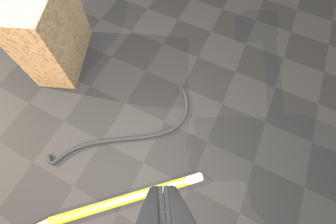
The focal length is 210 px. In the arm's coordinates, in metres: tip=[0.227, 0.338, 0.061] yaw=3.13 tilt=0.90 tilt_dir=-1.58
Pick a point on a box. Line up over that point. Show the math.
Box: pixel (42, 24)
Going straight down, the gripper lands at: (159, 194)
Gap right in the picture ≈ -0.085 m
Gap up in the picture ≈ 0.113 m
Picture right, in the arm's axes = (cos(yaw), sin(yaw)) = (cos(3.13), sin(3.13)) = (-1.000, 0.012)
Picture up, in the arm's axes = (-sin(yaw), cos(yaw)) = (-0.012, -1.000)
Move = gap right * picture right + gap up * picture up = -0.085 * (-1.000, 0.012) + 0.113 * (-0.012, -1.000) = (0.084, -0.114) m
Goal = tip + move = (0.227, 0.338) + (0.084, -0.114) = (0.311, 0.224) m
Length of the move = sqrt(0.084^2 + (-0.114)^2) = 0.142 m
Lined up already (within 0.02 m)? 0.142 >= 0.02, so no
